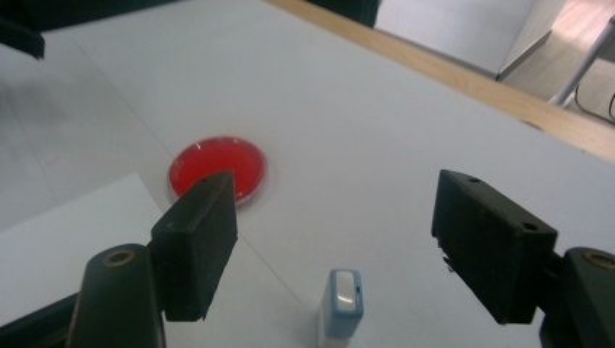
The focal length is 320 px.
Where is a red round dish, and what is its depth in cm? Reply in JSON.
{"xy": [221, 154], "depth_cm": 26.9}
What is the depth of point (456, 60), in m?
1.54
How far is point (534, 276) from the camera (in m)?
0.07
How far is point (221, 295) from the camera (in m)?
0.20
